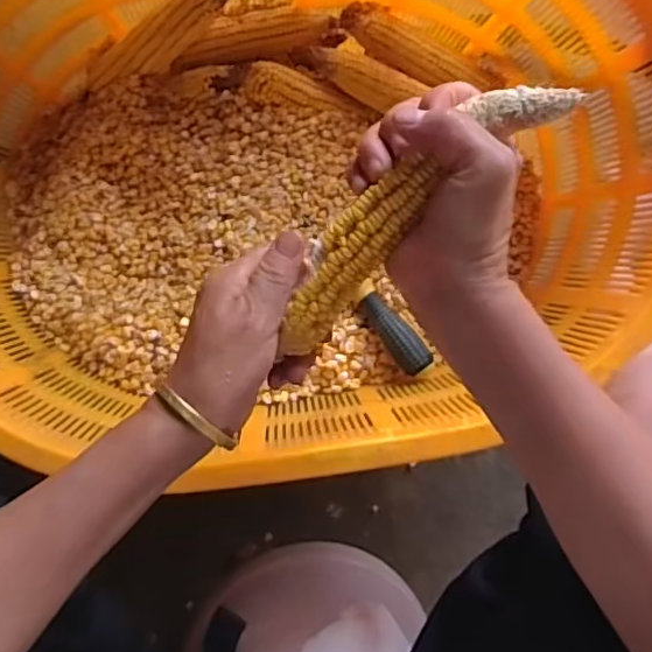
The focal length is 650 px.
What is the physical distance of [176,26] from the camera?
22.95 inches

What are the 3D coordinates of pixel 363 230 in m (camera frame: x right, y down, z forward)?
(0.019, -0.050, 0.338)

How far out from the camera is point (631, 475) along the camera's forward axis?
32.9cm

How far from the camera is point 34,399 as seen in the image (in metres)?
0.518

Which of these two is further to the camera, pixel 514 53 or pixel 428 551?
pixel 428 551

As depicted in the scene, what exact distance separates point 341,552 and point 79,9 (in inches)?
25.71

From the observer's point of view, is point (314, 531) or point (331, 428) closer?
point (331, 428)

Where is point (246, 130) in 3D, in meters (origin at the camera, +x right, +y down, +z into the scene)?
(-0.077, -0.191, 0.619)

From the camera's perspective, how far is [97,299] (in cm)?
61.5

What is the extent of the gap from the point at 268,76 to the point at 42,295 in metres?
0.302

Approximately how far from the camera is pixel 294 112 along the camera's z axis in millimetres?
627

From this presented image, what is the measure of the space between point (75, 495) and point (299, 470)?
189 millimetres

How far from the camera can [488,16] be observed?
637mm

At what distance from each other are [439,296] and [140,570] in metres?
0.618

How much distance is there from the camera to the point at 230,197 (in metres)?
0.615

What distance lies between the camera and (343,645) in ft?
1.958

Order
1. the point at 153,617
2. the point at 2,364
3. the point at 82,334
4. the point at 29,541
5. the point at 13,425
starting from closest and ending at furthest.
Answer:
the point at 29,541 → the point at 13,425 → the point at 2,364 → the point at 82,334 → the point at 153,617

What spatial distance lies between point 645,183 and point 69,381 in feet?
1.702

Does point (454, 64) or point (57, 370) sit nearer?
point (57, 370)

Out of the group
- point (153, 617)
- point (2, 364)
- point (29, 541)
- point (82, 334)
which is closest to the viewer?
point (29, 541)

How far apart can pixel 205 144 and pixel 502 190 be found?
39.8 cm

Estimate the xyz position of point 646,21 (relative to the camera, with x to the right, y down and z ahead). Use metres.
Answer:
(0.251, -0.239, 0.506)

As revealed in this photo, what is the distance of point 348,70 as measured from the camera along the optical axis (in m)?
0.629
